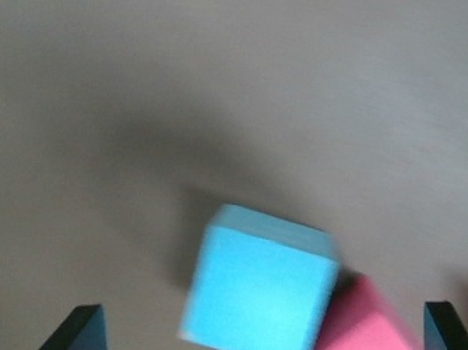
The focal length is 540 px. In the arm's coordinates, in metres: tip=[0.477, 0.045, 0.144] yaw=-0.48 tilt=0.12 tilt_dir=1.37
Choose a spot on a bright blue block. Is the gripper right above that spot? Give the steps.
Bright blue block: pixel (266, 268)
Spot straight below the gripper: (285, 234)
Offset right in the image ≈ -0.009 m
Offset up in the image ≈ -0.014 m
Image right, in the arm's axes = (cos(yaw), sin(yaw)) = (cos(-0.48), sin(-0.48)) = (0.887, -0.462)
Image up, in the arm's axes = (-sin(yaw), cos(yaw)) = (0.462, 0.887)
Move = offset right * image right + offset up * image up = -0.009 * (0.887, -0.462) + (-0.014) * (0.462, 0.887) = (-0.014, -0.008) m
Goal = tip + move = (0.477, 0.045) + (-0.014, -0.008) = (0.463, 0.037) m
Length of the move = sqrt((-0.014)^2 + (-0.008)^2) = 0.016 m
Lined up (within 0.02 m)? 0.016 < 0.02, so yes
